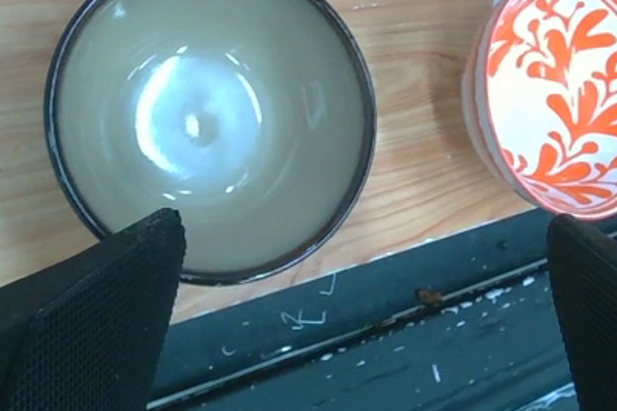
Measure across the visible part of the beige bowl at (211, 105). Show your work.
Real size ≈ 11.1 cm
Edges: (61, 37), (360, 189)
Apparent size = √((360 − 61)² + (189 − 37)²) = 335 px
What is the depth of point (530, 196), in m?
0.28
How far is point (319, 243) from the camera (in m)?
0.23
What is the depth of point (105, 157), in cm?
23.4
